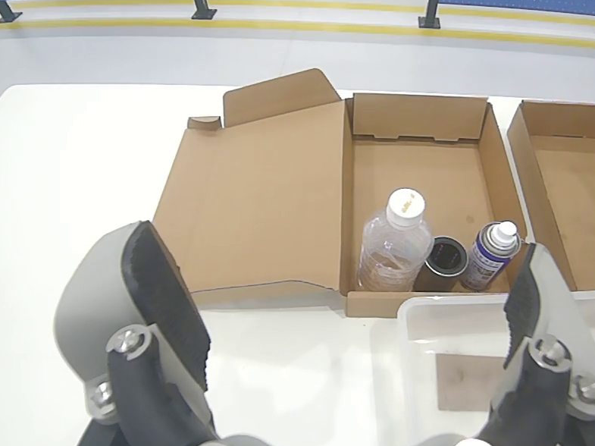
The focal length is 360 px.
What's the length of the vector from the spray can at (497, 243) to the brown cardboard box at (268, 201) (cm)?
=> 28.0
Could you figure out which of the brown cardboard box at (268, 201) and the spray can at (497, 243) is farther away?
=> brown cardboard box
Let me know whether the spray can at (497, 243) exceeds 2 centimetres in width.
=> Yep.
